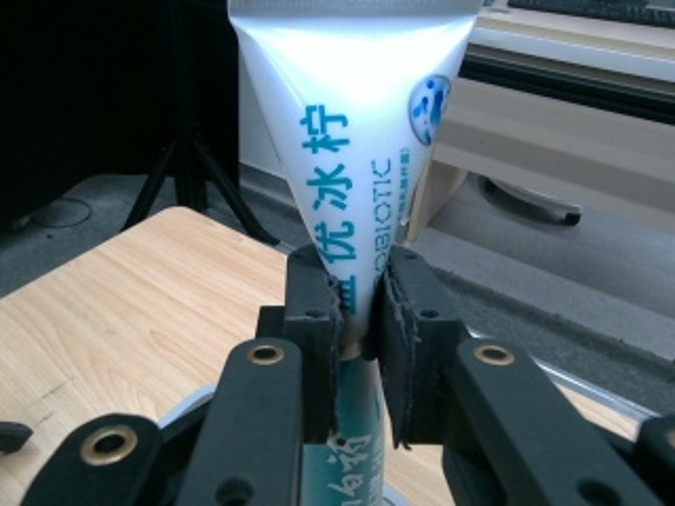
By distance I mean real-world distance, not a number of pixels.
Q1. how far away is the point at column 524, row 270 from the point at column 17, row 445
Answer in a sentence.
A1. As the crow flies, the point at column 17, row 445 to the point at column 524, row 270 is 1.50 m.

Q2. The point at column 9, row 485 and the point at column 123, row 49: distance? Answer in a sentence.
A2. distance from the point at column 9, row 485 to the point at column 123, row 49 is roughly 1.49 m

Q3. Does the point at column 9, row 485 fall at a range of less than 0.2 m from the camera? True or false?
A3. false

